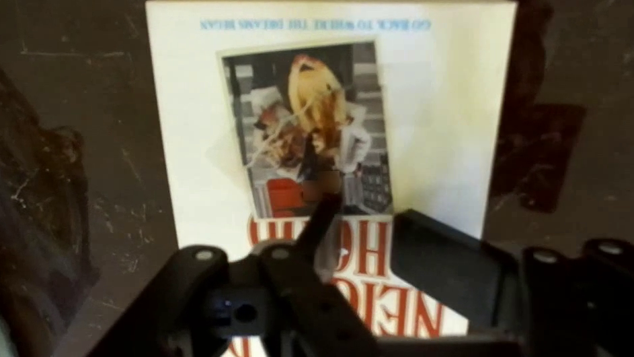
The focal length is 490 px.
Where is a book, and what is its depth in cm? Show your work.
Location: (315, 84)
Edges: (165, 164), (491, 168)
Size in the image = sqrt((491 - 165)**2 + (168 - 164)**2) = 326 px
Real size ~ 10.0 cm
Depth = focal length * real size / size in the image = 490 * 10.0 / 326 = 15.0 cm
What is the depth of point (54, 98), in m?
0.200
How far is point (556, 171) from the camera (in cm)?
15.7
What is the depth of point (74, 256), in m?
0.232
